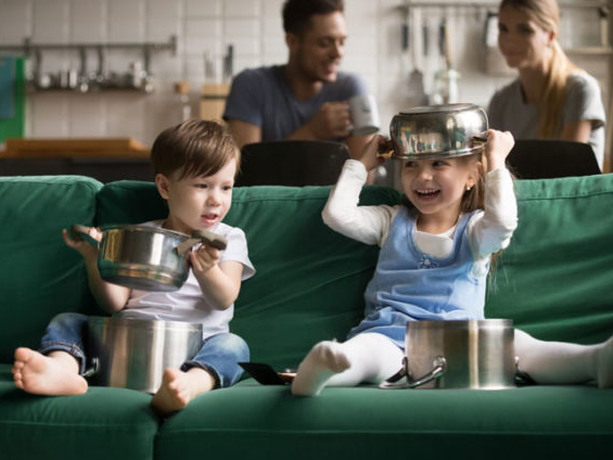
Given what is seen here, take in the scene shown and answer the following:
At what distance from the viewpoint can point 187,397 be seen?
1472 millimetres

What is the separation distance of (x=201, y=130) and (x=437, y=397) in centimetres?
89

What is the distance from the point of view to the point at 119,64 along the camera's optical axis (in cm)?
537

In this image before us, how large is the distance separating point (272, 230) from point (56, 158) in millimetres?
2811

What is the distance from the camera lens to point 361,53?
17.3 feet

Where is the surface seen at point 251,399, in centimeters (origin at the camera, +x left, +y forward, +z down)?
(9, 146, 29)

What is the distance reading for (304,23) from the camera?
10.4 ft

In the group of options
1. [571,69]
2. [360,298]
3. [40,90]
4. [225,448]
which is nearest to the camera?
[225,448]

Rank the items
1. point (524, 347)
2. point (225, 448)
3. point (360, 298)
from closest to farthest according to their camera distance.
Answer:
1. point (225, 448)
2. point (524, 347)
3. point (360, 298)

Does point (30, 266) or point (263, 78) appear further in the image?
point (263, 78)

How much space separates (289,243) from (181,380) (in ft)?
2.20

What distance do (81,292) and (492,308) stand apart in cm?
98

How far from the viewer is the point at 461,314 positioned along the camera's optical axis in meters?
1.83

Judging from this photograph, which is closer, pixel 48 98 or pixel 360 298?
pixel 360 298

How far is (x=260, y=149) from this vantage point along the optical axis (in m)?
2.57

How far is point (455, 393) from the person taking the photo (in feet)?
4.75

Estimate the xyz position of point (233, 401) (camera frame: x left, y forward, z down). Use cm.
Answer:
(12, 146, 29)

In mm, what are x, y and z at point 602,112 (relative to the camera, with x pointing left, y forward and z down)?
(-1004, 2897, -399)

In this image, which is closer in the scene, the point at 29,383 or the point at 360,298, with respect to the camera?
the point at 29,383

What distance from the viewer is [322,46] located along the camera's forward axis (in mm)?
3152

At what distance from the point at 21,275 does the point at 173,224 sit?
0.42 meters

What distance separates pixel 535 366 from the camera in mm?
1675

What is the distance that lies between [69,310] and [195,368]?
540 millimetres
